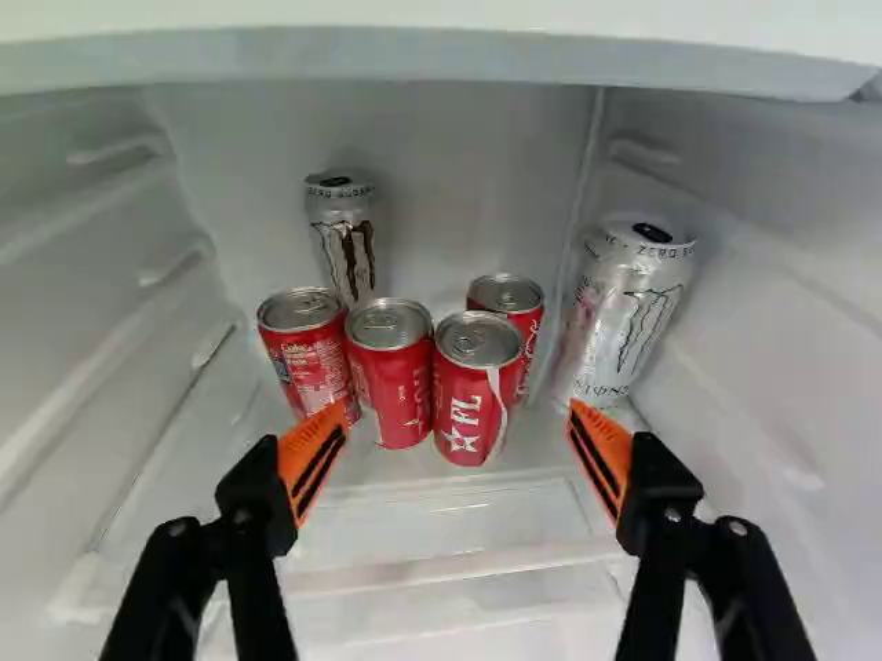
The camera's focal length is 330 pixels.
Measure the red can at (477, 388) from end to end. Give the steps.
Physical size ≈ 10.9 cm
Edges: (477, 311), (477, 464)
Apparent size = 464 - 311 = 153 px
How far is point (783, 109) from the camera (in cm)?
15.5
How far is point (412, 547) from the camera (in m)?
0.359
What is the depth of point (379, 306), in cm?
21.5
